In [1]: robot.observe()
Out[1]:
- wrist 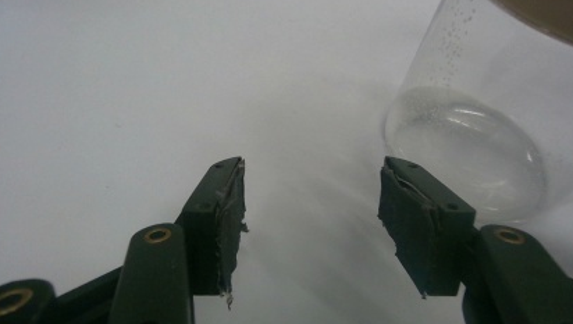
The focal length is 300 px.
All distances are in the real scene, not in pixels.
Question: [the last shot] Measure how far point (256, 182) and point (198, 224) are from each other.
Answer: 0.065 m

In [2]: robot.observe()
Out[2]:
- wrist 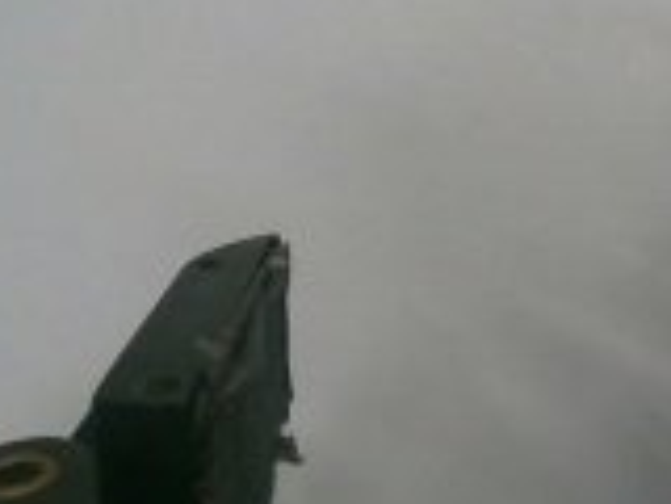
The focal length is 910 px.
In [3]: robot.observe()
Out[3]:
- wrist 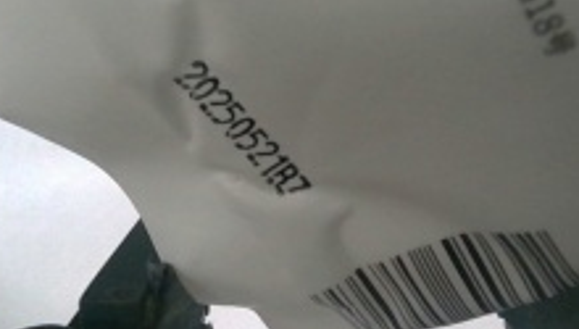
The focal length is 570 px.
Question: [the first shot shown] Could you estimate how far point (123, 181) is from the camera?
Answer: 0.128 m

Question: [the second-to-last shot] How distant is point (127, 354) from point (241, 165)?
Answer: 0.077 m

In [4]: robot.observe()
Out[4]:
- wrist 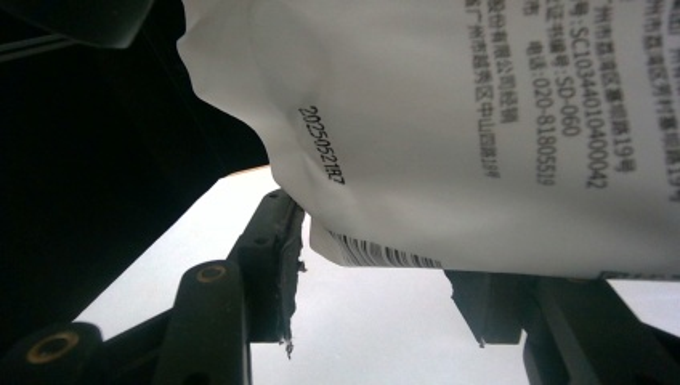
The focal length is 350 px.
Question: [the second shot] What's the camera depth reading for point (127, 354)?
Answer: 0.075 m

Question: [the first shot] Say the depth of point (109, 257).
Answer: 0.110 m

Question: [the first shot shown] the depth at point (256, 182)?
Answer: 0.132 m

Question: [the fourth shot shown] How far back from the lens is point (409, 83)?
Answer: 0.061 m

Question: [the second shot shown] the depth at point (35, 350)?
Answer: 0.131 m

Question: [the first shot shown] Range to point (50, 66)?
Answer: 0.165 m

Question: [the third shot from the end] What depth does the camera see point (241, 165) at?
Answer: 0.149 m

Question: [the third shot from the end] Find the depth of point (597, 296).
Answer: 0.132 m

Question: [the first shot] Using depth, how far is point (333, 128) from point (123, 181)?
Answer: 0.099 m

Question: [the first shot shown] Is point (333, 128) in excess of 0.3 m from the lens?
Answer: no

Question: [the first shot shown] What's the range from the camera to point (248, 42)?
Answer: 0.189 m

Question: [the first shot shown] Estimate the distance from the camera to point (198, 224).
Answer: 0.067 m

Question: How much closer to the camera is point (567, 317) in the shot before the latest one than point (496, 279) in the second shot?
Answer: 0.057 m

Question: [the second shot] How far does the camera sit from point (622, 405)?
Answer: 0.122 m

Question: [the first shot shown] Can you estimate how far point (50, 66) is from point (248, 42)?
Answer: 0.111 m

